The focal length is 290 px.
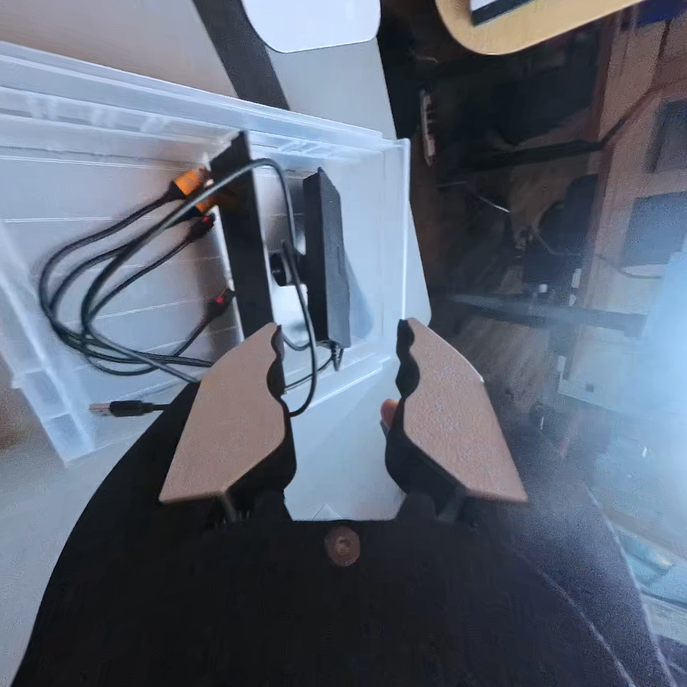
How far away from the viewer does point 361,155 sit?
0.265 metres

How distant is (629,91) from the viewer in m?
1.107

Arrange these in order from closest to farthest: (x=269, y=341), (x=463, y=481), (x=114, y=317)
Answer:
(x=463, y=481) → (x=269, y=341) → (x=114, y=317)

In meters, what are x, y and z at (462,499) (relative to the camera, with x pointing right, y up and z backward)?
(0.025, -0.033, -0.061)

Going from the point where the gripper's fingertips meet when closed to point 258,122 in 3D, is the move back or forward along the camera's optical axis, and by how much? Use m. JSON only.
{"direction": "forward", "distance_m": 0.034}

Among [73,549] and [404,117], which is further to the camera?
[404,117]

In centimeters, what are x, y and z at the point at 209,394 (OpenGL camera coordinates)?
(-4.0, -1.5, -8.6)

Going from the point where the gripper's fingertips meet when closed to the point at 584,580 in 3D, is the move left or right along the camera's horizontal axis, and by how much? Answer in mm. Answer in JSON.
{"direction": "right", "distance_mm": 41}

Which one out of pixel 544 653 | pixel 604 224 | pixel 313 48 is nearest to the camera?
pixel 544 653

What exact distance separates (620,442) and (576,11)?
196.38 inches

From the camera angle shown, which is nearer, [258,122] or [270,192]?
[258,122]

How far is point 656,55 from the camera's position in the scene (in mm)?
1213

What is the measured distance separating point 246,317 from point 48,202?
0.148 meters

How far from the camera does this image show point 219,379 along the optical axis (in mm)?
92

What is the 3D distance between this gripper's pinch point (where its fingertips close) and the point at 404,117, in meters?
1.515

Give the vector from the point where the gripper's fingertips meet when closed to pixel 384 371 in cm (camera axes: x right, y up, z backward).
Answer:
(7.0, -5.7, -35.1)

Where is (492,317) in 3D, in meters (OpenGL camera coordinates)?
(1.209, 0.214, -2.343)

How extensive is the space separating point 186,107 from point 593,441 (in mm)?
4547

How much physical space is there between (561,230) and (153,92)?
212.9 cm

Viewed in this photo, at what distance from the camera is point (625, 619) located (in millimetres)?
45

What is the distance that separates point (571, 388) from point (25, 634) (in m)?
5.932

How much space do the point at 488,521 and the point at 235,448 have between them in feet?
0.188

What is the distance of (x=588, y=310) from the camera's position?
1.296 ft

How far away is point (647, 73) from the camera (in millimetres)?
1200

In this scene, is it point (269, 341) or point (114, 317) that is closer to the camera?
point (269, 341)

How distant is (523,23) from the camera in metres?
0.171

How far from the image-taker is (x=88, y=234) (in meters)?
0.204
